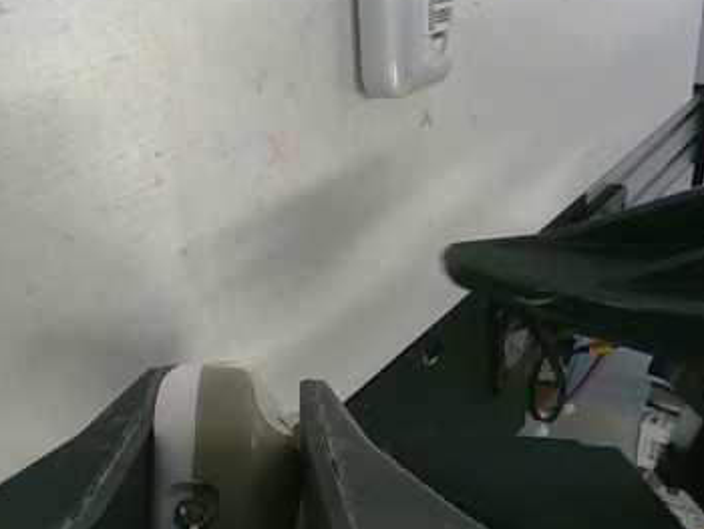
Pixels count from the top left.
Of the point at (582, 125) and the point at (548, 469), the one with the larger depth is the point at (582, 125).
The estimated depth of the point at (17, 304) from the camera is 20.4 centimeters.
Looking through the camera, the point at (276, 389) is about 30.8 centimeters away.
